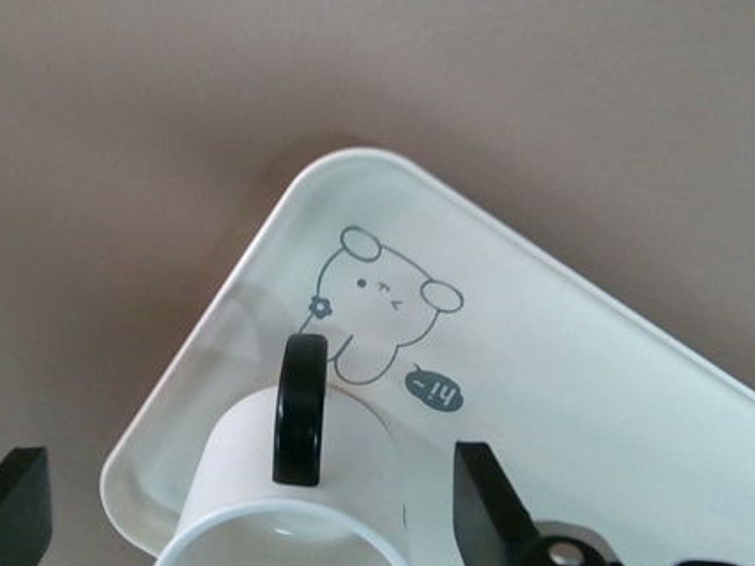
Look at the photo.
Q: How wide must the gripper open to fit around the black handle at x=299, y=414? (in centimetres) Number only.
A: 1.6
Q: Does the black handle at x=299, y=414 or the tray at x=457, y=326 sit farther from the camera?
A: tray
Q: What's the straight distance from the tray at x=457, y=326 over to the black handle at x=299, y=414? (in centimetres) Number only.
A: 9.3
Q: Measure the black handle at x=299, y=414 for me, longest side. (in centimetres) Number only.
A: 5.3
